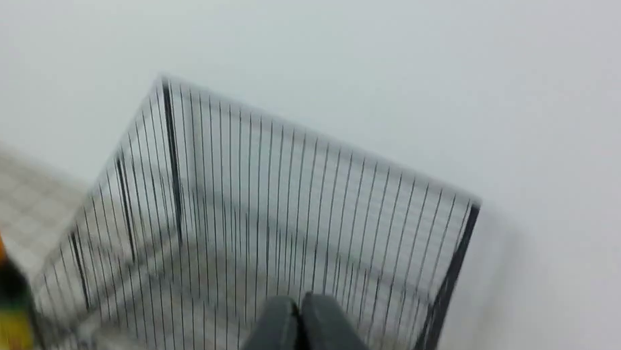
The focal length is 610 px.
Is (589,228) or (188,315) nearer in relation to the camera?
(589,228)

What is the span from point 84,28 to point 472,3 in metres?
0.47

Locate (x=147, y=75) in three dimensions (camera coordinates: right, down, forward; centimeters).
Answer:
(-19.5, -11.9, 72.4)

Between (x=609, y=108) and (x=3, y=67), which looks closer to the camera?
(x=609, y=108)

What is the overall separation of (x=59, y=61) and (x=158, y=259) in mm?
303

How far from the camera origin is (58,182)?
995 mm

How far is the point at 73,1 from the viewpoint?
0.72 meters

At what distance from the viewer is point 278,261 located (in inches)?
30.69

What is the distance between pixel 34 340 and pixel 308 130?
15.66 inches

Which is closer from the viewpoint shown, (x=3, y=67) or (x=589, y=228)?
(x=589, y=228)

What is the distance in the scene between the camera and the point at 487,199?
58.2 cm

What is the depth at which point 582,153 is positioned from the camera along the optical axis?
0.51 metres

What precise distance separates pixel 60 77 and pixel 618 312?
71.3cm

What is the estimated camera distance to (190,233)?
85.2 cm

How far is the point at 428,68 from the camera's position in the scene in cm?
53.6

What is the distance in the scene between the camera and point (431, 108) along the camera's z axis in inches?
21.90

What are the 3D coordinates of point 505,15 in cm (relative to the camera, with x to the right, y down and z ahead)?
(14.9, -12.3, 48.0)

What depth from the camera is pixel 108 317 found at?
77.8cm

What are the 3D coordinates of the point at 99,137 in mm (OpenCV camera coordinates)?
(-296, -53, 845)

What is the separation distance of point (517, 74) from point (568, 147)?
0.247 ft

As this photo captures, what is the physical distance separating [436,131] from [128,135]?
16.69 inches
